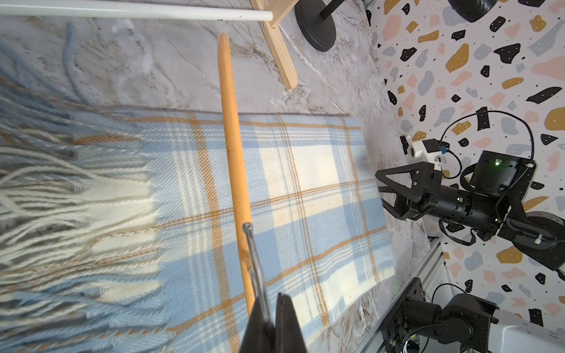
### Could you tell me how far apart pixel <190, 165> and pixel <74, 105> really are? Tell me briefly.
They're about 11.2 cm apart.

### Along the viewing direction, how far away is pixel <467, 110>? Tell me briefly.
It's 61.1 cm away.

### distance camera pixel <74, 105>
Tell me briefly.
Roughly 20.0 cm.

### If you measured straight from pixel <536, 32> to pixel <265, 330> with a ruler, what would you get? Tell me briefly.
They're about 77.7 cm apart.

